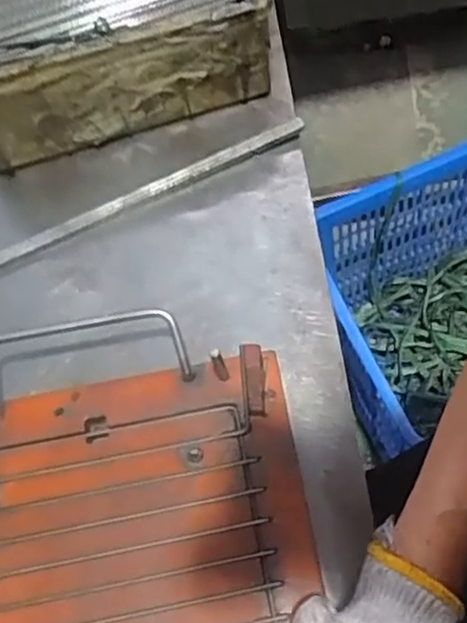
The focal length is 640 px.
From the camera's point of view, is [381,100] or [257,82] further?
[381,100]

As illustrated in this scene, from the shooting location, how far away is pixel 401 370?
1.11 metres

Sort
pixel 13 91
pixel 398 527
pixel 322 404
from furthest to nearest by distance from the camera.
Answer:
pixel 13 91
pixel 322 404
pixel 398 527

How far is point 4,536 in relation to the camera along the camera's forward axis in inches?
15.95

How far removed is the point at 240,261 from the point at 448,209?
74.4 centimetres

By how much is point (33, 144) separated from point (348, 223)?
59.6 cm

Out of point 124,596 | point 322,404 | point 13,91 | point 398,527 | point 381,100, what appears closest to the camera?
point 398,527

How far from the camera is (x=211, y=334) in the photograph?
46.7 centimetres

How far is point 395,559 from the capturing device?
12.12 inches

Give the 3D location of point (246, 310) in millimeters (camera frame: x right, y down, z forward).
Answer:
(11, 3, 474)

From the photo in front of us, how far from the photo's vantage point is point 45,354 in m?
0.48

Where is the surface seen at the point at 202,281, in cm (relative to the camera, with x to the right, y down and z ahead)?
(-1.9, -1.6, 48.8)

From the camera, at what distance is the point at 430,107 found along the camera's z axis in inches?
55.41

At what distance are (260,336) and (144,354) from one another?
0.08 m

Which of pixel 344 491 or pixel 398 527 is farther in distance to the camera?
pixel 344 491

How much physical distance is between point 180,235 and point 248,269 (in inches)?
2.20

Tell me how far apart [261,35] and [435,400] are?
0.72 metres

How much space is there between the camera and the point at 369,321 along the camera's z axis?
1163 millimetres

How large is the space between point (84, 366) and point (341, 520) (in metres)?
0.21

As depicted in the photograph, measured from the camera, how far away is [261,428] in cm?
41.3

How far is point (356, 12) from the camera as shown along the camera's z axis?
149.2 cm

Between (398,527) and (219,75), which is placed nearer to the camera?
(398,527)

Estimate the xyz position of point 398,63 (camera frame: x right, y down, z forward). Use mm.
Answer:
(353, -484, 1465)
